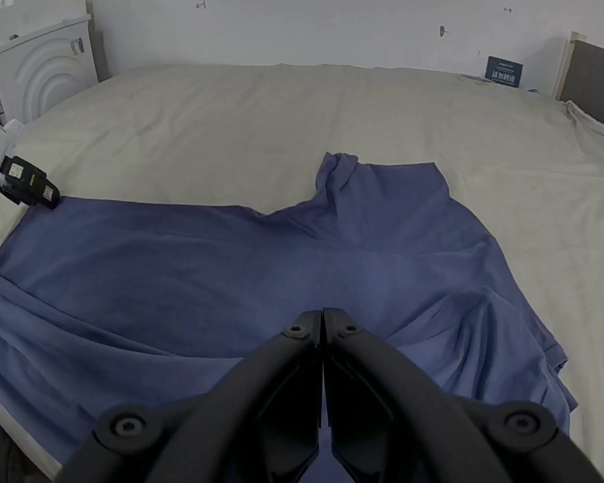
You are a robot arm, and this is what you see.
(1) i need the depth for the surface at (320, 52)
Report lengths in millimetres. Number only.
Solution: 894
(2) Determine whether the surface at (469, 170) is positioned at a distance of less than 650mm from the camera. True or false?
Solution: true
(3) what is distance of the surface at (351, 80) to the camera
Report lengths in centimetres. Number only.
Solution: 67.8
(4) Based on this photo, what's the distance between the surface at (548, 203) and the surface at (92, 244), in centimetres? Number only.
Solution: 61.5
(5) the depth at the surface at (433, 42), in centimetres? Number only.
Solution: 77.7
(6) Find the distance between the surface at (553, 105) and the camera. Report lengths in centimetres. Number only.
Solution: 61.5
